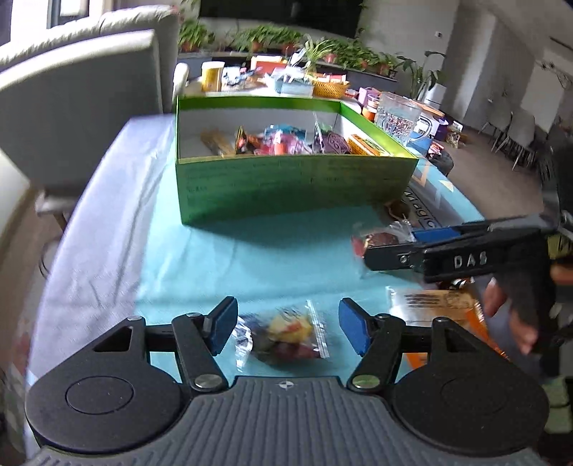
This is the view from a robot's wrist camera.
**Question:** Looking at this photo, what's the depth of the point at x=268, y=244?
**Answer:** 25 cm

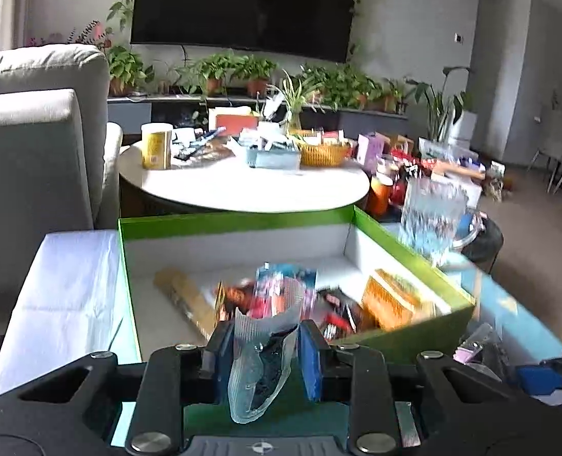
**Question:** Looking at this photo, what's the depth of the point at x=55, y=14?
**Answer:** 189 cm

